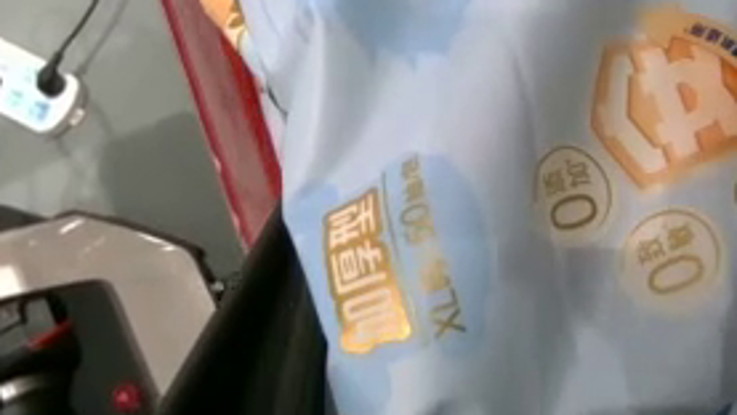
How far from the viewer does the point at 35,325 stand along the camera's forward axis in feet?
3.098

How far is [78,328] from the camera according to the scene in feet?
3.139

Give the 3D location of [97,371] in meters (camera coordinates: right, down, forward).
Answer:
(-0.285, 0.174, 0.950)

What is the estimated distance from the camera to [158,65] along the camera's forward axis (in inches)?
47.16

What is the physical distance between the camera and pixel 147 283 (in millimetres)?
954

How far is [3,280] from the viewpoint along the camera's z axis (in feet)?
3.090

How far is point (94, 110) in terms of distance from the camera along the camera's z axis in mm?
1196

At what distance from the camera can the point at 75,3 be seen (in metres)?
1.234

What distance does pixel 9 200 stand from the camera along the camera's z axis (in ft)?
3.890

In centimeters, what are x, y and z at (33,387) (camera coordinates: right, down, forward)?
(-34.8, 18.8, 94.4)

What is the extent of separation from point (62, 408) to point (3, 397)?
5.9 centimetres

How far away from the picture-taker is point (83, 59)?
1.214 metres

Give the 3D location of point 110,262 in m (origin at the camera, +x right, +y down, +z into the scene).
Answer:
(-0.270, 0.058, 0.948)
